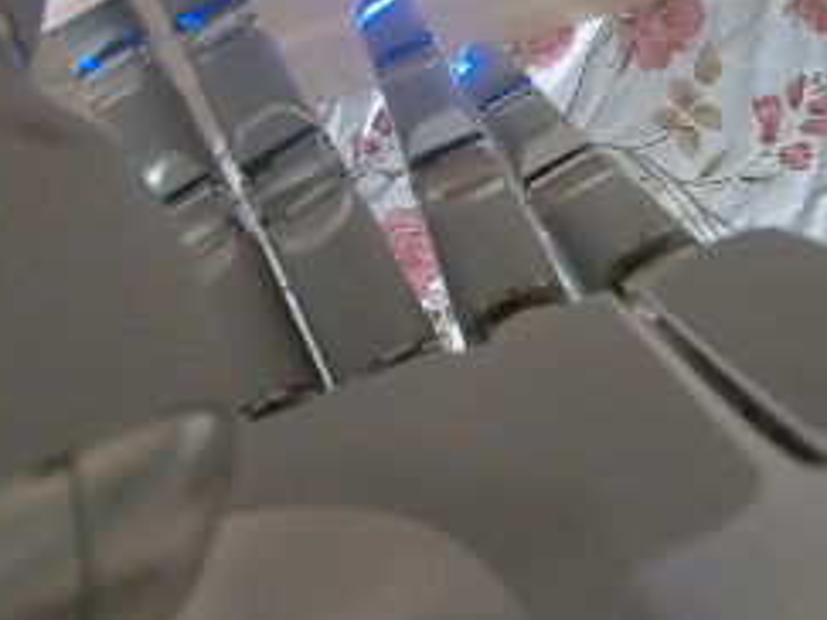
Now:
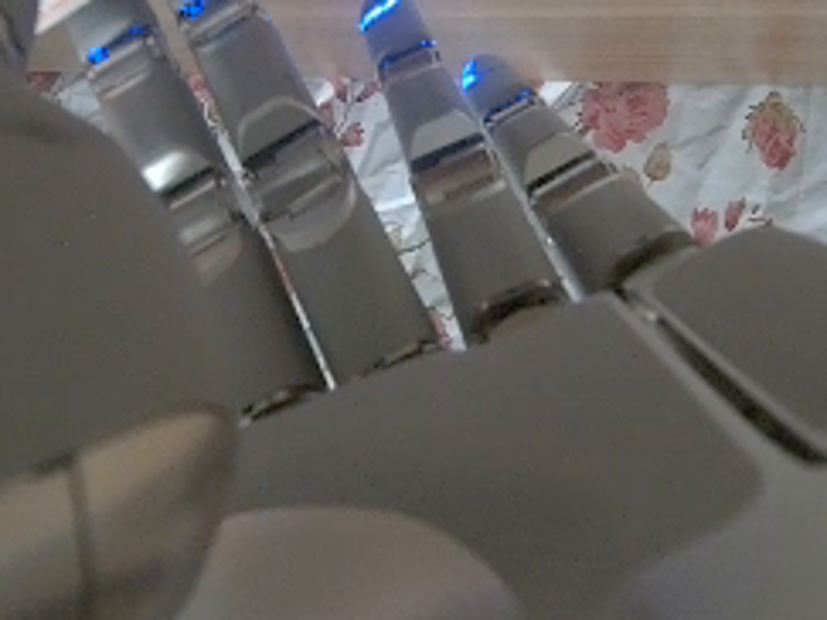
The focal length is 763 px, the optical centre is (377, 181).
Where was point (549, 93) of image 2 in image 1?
[582, 34]
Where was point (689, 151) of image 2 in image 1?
[734, 45]
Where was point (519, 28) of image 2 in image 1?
out of view
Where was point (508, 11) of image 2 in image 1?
out of view
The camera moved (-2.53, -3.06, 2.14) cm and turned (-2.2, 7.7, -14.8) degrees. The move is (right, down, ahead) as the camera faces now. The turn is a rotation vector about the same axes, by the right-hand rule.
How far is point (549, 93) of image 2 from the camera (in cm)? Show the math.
Same point in image 1: (582, 34)
Lens distortion: small, but non-square pixels can throw off triangulation
Depth by eye: about 56.6 cm
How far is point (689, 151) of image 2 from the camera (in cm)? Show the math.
Same point in image 1: (734, 45)
Lens distortion: small, but non-square pixels can throw off triangulation
Depth by eye: about 52.2 cm
